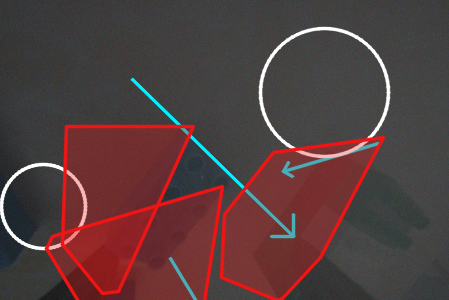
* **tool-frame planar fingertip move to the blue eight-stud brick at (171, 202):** Left: 0.016 m, then up: 0.033 m.
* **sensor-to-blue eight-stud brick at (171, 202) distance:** 0.080 m.
